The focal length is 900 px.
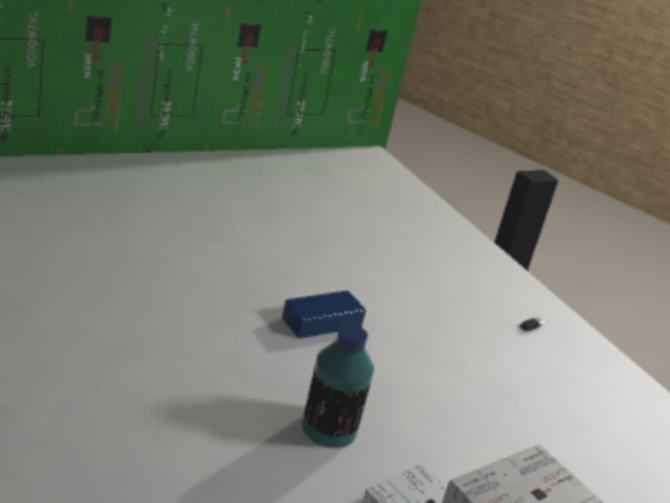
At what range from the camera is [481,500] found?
26.93 inches

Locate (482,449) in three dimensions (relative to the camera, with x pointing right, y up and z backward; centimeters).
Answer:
(15.9, -21.2, -97.9)

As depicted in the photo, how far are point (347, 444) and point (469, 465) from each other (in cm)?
13.0

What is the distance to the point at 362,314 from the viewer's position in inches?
44.19

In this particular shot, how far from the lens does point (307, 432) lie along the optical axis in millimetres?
939

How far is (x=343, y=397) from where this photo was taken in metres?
0.90

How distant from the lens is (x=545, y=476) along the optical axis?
722 millimetres

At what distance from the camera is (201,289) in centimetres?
113.6

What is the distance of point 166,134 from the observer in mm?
1447

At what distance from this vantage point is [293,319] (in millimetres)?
1093

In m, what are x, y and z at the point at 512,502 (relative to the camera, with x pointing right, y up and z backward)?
(0.134, -0.188, -0.689)

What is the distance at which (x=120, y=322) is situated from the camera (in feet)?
3.43

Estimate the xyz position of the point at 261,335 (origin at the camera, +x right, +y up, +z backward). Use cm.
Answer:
(-8.7, -9.9, -107.9)
